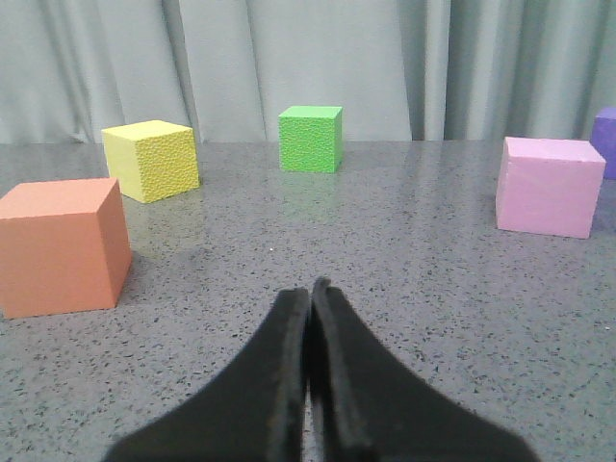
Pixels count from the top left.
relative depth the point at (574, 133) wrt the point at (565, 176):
308 mm
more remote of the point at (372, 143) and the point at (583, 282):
The point at (372, 143)
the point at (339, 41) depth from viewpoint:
596 mm
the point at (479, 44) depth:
607 mm
